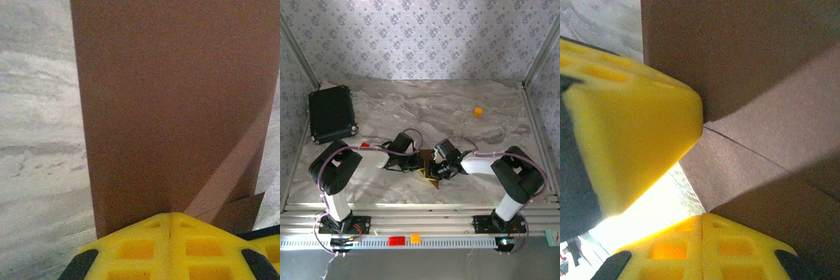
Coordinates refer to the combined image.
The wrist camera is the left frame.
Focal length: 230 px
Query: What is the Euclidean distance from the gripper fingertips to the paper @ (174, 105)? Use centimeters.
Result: About 4.9 cm straight-line.
